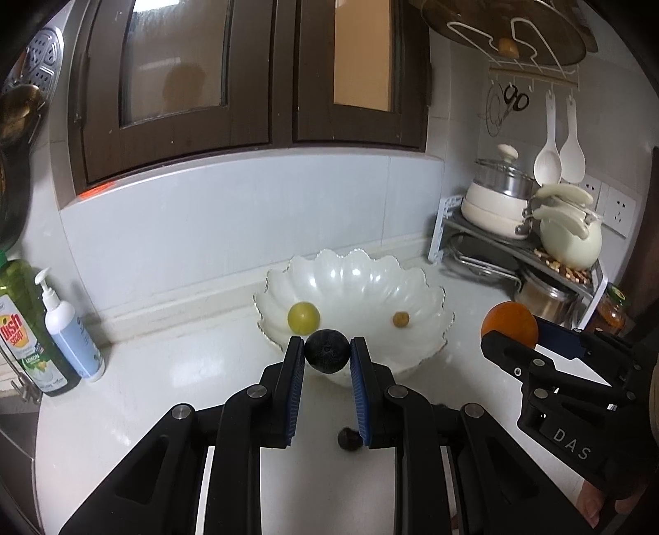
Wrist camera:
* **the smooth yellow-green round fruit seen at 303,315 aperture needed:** 0.05 m
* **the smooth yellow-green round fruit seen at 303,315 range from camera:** 0.36 m
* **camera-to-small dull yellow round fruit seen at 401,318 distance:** 0.38 m
